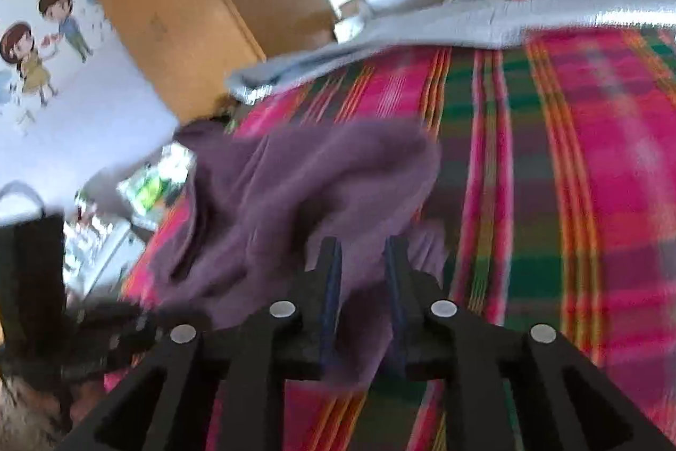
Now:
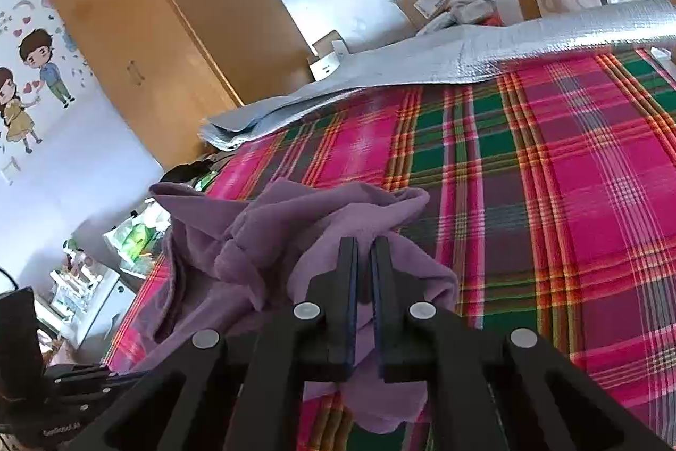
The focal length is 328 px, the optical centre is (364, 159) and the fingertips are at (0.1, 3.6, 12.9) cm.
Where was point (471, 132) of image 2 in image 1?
[501, 93]
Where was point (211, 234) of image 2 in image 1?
[235, 178]
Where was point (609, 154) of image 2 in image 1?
[633, 124]
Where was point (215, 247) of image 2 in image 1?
[238, 191]
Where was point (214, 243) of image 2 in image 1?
[238, 187]
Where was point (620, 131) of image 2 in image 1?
[643, 104]
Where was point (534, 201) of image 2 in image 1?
[560, 161]
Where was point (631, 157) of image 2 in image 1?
[653, 129]
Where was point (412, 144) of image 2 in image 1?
[442, 100]
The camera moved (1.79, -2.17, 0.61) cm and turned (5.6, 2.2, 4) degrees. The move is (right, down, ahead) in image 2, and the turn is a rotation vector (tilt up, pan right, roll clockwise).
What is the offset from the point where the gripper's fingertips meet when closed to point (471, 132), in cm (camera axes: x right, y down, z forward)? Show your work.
Match in image 1: (501, 93)
Lens distortion: too large to triangulate
Estimated depth ≈ 34.8 cm
Right of the camera ≈ 11.9 cm
Down from the camera ≈ -3.0 cm
From the fingertips = (right, down, depth) - fingertips = (11.9, -3.0, 34.8) - (0.1, 3.6, 12.9) = (11.8, -6.6, 21.9) cm
If I closed now, would that point be between the fingertips? no
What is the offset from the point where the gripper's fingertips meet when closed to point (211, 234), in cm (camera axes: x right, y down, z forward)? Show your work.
Match in image 1: (235, 178)
Lens distortion: too large to triangulate
Estimated depth ≈ 30.1 cm
Right of the camera ≈ -15.4 cm
Down from the camera ≈ 7.6 cm
From the fingertips = (right, down, depth) - fingertips = (-15.4, 7.6, 30.1) - (0.1, 3.6, 12.9) = (-15.5, 4.0, 17.2) cm
If I closed now, would that point be between the fingertips? no
